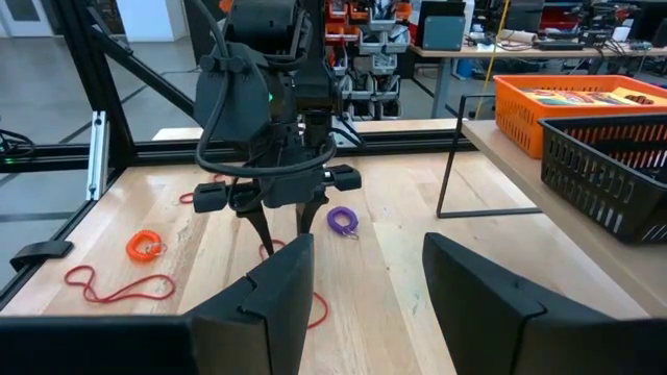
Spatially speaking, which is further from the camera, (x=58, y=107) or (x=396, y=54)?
(x=58, y=107)

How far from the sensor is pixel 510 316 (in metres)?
0.061

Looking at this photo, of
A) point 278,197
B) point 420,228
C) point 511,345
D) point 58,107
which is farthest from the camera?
point 58,107

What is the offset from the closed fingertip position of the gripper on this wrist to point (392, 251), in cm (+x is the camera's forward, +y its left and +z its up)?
(32.3, -6.2, -6.0)

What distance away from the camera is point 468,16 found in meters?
2.086

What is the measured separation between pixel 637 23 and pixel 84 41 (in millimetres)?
3640

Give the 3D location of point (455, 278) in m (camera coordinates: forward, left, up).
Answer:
(0.082, -0.029, -0.022)

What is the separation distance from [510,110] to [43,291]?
54.8 centimetres

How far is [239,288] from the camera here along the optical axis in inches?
2.69

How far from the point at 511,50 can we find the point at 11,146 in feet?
7.789

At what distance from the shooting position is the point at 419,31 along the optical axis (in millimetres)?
2053

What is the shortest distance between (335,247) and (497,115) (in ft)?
0.833

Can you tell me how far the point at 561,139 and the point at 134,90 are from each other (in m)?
4.312

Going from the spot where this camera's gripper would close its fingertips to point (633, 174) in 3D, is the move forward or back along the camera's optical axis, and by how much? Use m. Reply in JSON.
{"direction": "forward", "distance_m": 0.088}

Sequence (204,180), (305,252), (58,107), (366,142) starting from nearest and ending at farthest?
1. (305,252)
2. (204,180)
3. (366,142)
4. (58,107)

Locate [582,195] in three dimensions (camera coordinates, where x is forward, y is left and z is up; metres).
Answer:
(0.245, -0.180, -0.004)

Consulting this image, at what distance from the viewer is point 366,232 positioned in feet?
1.526

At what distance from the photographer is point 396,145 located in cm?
66.9

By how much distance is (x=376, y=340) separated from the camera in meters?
0.326

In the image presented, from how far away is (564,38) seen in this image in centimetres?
232.9

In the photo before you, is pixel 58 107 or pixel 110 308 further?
pixel 58 107

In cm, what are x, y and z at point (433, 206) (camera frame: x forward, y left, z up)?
(51.7, -15.0, -2.6)

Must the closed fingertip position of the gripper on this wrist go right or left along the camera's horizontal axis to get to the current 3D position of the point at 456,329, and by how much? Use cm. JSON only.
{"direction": "right", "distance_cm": 1.9}

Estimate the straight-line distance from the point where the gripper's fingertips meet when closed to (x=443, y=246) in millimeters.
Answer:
26

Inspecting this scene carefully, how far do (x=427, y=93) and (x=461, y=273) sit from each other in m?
3.766

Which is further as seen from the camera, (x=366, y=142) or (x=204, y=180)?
(x=366, y=142)

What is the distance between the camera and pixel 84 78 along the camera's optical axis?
0.529 metres
